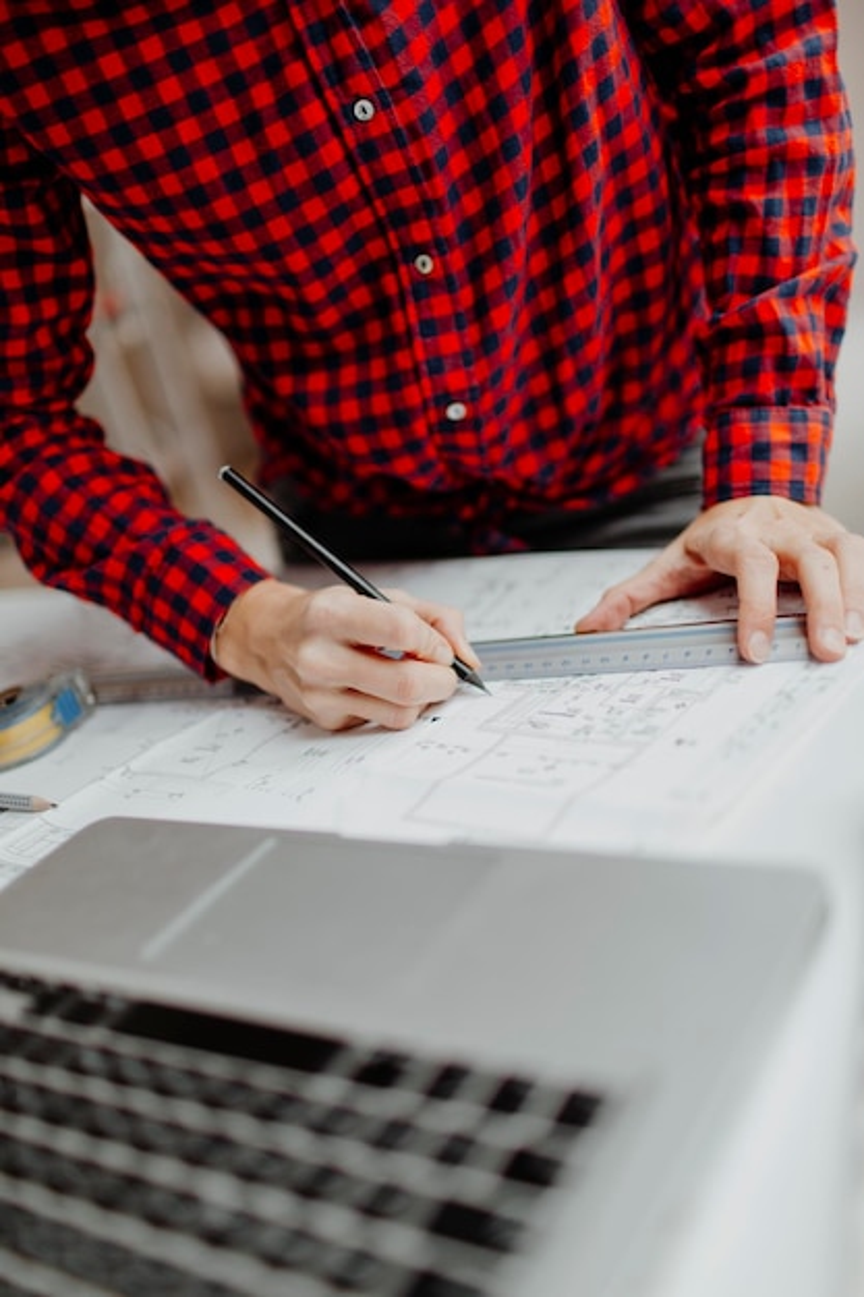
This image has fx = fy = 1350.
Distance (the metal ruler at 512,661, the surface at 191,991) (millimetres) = 261
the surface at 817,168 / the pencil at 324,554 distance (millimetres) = 323
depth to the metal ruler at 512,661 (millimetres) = 655
